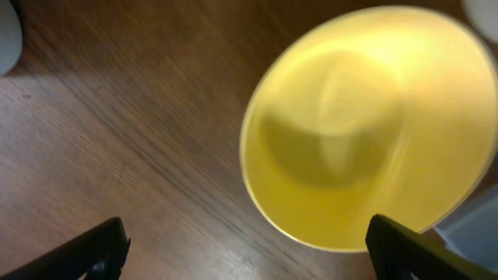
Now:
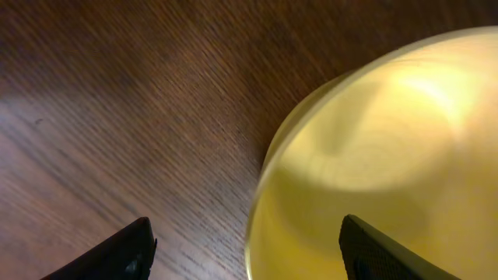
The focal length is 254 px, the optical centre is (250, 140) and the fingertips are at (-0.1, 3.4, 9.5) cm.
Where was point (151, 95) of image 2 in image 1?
[176, 66]
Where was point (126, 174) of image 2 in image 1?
[159, 126]
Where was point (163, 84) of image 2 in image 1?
[185, 58]
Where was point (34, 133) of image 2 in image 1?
[97, 97]
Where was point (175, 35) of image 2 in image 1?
[193, 23]
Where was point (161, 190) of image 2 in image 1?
[184, 137]
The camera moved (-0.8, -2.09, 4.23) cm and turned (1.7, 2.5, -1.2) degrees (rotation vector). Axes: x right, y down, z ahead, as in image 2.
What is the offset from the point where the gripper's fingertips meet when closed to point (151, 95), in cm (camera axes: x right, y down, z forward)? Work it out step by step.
Same point in image 1: (176, 66)
Lens distortion: small
Corrected for the turn = (176, 66) rotated by (-1.7, -2.5, 1.2) degrees = (166, 72)
Shift in y = 72 - 95 = -23 px
Pixels from centre = 72 - 140 = -68 px
Depth = (focal length * move down - pixels from centre * move ahead) / shift = (254 * (-2.09) - (-68) * 4.23) / (-23) = (-530.86 - (-287.64)) / (-23) = -243.22 / (-23) = 10.6 cm
Right of the camera = (x - centre x) * depth / focal length = (151 - 250) * 10.6 / 254 = -4.1 cm
Down from the camera = (y - centre y) * depth / focal length = (95 - 140) * 10.6 / 254 = -1.9 cm
Offset = (right, down, depth) - fingertips = (-4.1, -1.9, 10.6) - (-0.1, 3.4, 9.5) = (-4.0, -5.3, 1.1) cm
If I closed now, would that point be between the fingertips? no
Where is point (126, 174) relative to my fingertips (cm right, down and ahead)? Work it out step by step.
Same point in image 1: (159, 126)
Lens distortion: small
Corrected for the turn = (159, 126) rotated by (-1.7, -2.5, 1.2) degrees = (147, 131)
Shift in y = 131 - 174 = -43 px
Pixels from centre = 131 - 140 = -9 px
Depth = (focal length * move down - pixels from centre * move ahead) / shift = (254 * (-2.09) - (-9) * 4.23) / (-43) = (-530.86 - (-38.07)) / (-43) = -492.79 / (-43) = 11.5 cm
Right of the camera = (x - centre x) * depth / focal length = (126 - 250) * 11.5 / 254 = -5.6 cm
Down from the camera = (y - centre y) * depth / focal length = (174 - 140) * 11.5 / 254 = 1.5 cm
Offset = (right, down, depth) - fingertips = (-5.6, 1.5, 11.5) - (-0.1, 3.4, 9.5) = (-5.5, -1.9, 2.0) cm
If I closed now, would that point be between the fingertips? no
